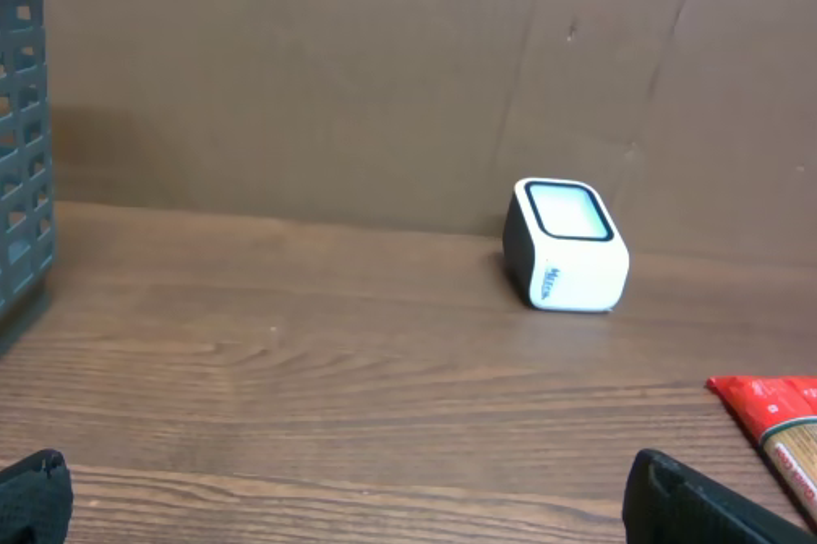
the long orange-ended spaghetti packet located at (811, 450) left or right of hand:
right
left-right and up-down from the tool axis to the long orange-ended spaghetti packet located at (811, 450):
right: 28.6 cm, then down: 15.2 cm
